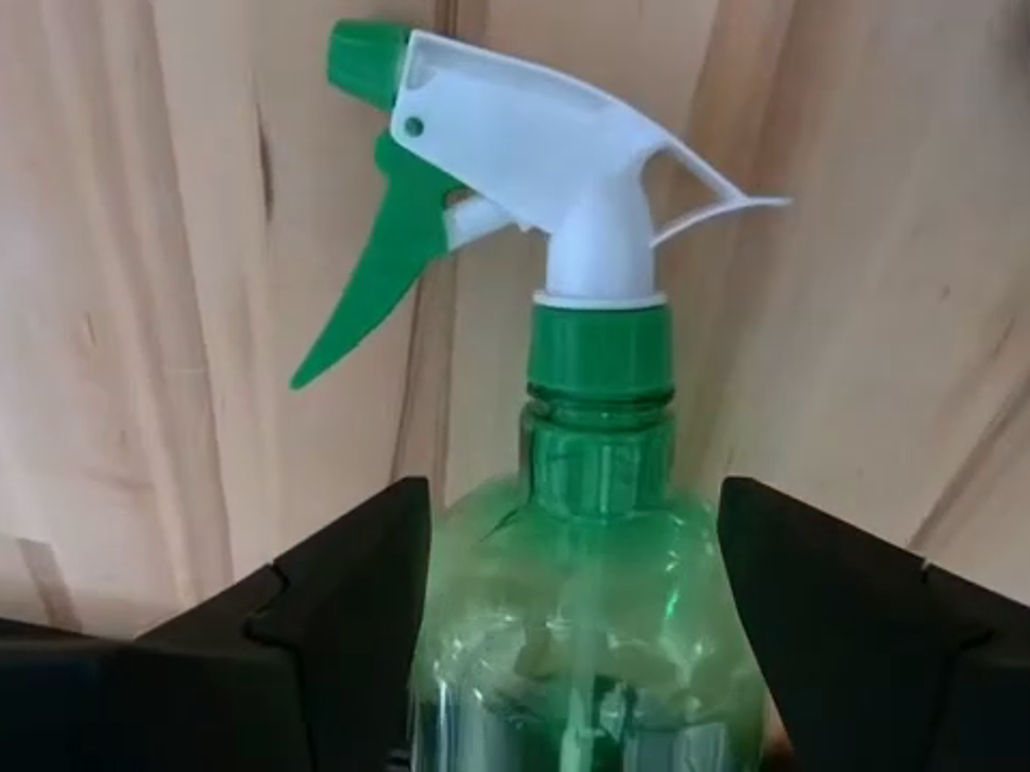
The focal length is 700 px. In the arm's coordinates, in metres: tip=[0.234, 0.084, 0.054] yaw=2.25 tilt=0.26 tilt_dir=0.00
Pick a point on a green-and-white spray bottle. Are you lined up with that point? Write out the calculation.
Green-and-white spray bottle: at (585, 674)
Spot straight below the gripper: (596, 407)
Gap right in the image ≈ 0.002 m
Gap up in the image ≈ -0.049 m
Image right, in the arm's axes = (cos(yaw), sin(yaw)) = (cos(2.25), sin(2.25)) = (-0.628, 0.778)
Image up, in the arm's axes = (-sin(yaw), cos(yaw)) = (-0.778, -0.628)
Move = gap right × image right + gap up × image up = 0.002 × (-0.628, 0.778) + (-0.049) × (-0.778, -0.628) = (0.037, 0.032) m
Goal = tip + move = (0.234, 0.084) + (0.037, 0.032) = (0.271, 0.116) m
Distance to move = √(0.037² + 0.032²) = 0.049 m
Lined up (within 0.02 m)? 0.049 ≥ 0.02, so no
